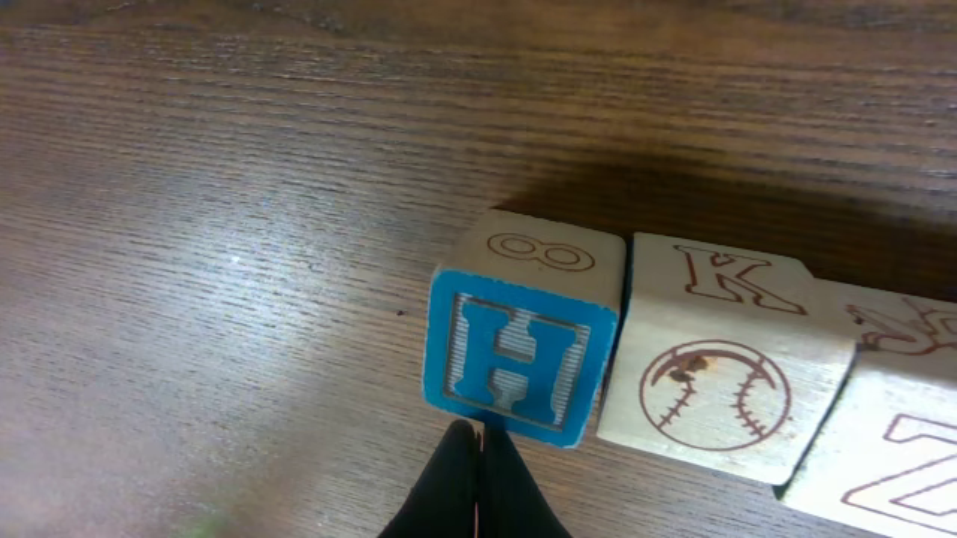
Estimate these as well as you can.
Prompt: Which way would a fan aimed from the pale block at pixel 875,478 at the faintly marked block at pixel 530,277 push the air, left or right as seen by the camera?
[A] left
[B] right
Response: A

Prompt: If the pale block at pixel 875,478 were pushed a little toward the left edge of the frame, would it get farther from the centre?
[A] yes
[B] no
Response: B

